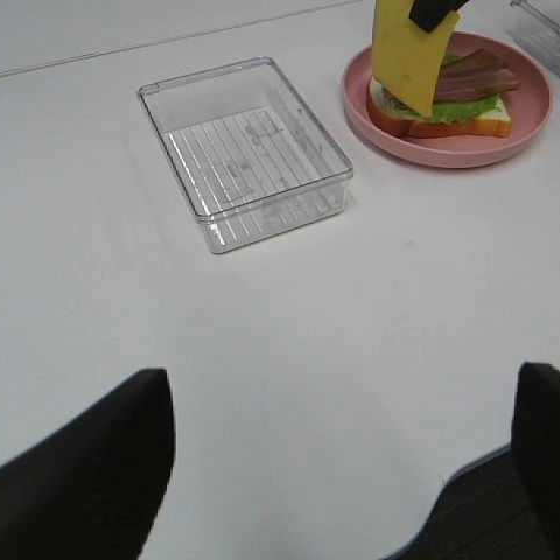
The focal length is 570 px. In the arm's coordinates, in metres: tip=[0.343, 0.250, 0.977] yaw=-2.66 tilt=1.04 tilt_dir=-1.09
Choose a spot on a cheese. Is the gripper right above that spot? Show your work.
Cheese: at (407, 53)
Spot straight below the gripper: below the image
Gap right in the image ≈ 0.062 m
Gap up in the image ≈ 0.397 m
Image right, in the arm's axes = (cos(yaw), sin(yaw)) = (cos(-2.66), sin(-2.66)) = (-0.886, -0.463)
Image up, in the arm's axes = (-sin(yaw), cos(yaw)) = (0.463, -0.886)
Move = gap right × image right + gap up × image up = 0.062 × (-0.886, -0.463) + 0.397 × (0.463, -0.886) = (0.129, -0.380) m
New position = tip + move = (0.343, 0.250) + (0.129, -0.380) = (0.472, -0.130) m
Distance to move = √(0.129² + (-0.380)²) = 0.401 m
Lined up (within 0.02 m)? 0.401 ≥ 0.02, so no
